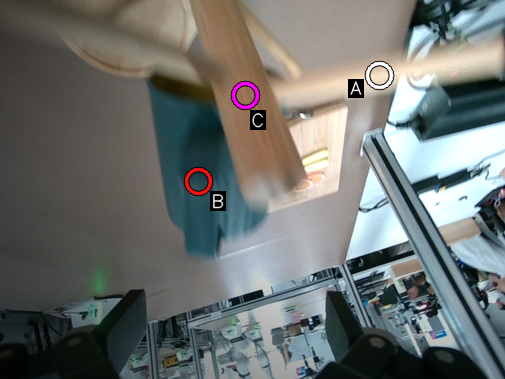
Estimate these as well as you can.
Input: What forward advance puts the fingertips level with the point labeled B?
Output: Ignoring sideways offset, the point labeled B is ahead of the fingertips along the tool axis by 0.4 inches.
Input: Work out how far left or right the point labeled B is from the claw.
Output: The left-right offset of the point labeled B with respect to the end effector is 0.8 inches left.
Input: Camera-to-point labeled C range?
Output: The distance between the lens and the point labeled C is 5.1 inches.
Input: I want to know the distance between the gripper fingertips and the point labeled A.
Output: The gap between the jaw tips and the point labeled A is about 5.6 inches.
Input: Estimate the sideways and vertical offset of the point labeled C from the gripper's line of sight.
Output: The planar move that aligns the end effector with the point labeled C is 0.3 inches right and 4.2 inches up.
